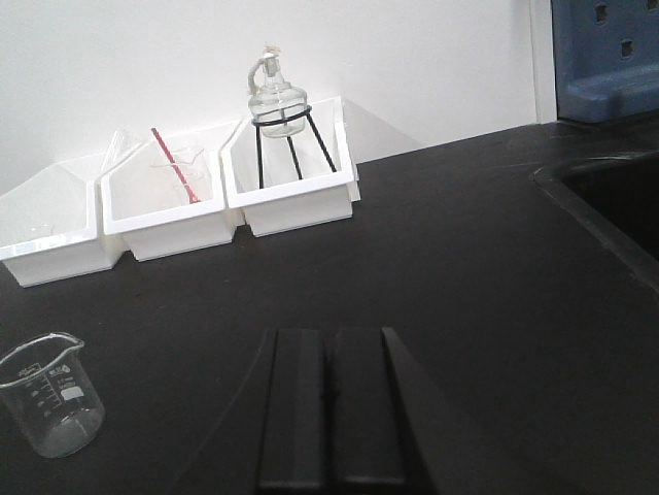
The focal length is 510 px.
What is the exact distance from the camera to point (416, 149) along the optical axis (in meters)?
0.806

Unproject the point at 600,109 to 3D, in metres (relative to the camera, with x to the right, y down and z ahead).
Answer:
(0.354, -0.157, 0.664)

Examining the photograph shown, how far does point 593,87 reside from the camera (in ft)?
2.309

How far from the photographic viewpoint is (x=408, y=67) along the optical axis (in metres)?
0.756

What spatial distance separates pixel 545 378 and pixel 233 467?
0.308m

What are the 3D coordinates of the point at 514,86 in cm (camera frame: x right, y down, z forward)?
(28.0, -21.7, 76.6)

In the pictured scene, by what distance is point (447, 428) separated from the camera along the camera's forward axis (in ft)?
0.250

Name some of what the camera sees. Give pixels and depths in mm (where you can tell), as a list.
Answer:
- beaker [46, 394]
- blue fixture [608, 57]: 718 mm

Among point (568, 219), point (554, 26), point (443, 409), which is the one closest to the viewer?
point (443, 409)

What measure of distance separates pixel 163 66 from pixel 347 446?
0.772 meters

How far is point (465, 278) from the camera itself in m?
0.452

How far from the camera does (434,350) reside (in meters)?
0.378

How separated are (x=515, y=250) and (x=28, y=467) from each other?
0.432 metres

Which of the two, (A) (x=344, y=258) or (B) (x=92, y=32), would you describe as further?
(B) (x=92, y=32)

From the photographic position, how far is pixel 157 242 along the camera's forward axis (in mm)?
641

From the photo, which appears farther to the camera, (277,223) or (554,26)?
(554,26)

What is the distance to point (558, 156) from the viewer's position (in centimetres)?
64.6

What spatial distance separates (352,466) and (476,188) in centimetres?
58.1
